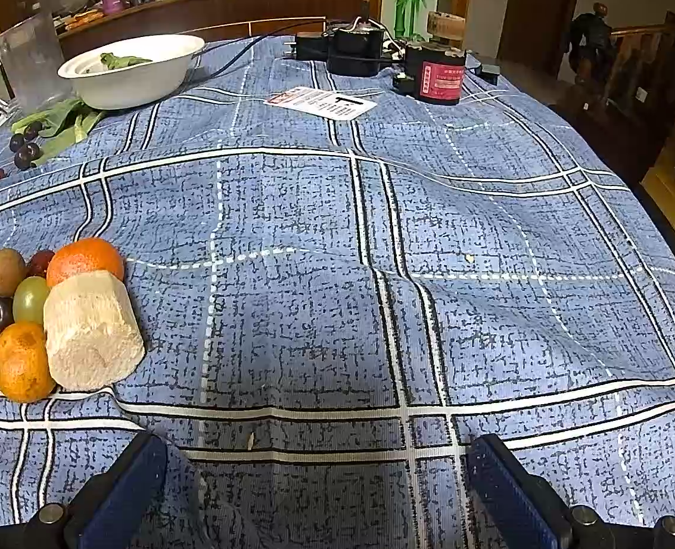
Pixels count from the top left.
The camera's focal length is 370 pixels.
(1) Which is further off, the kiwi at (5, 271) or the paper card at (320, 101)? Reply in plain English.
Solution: Comparing the kiwi at (5, 271) with the paper card at (320, 101), the object at greater depth is the paper card.
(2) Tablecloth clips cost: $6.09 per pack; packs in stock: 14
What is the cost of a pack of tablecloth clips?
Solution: $6.09 per pack
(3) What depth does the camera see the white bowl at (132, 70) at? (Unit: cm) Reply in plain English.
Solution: The distance from the camera to the white bowl at (132, 70) comes out to 24.7 cm.
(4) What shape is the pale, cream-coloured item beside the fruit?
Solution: Roughly a short cylinder
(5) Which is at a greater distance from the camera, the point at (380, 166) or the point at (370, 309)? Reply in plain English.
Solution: Out of the point at (380, 166) and the point at (370, 309), the one further from the camera is the point at (380, 166).
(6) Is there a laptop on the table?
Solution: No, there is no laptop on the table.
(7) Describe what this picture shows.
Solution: A table with a blue patterned cloth holds fruit on the left, a white bowl and some black devices at the back, with two dark gripper fingers in the foreground.
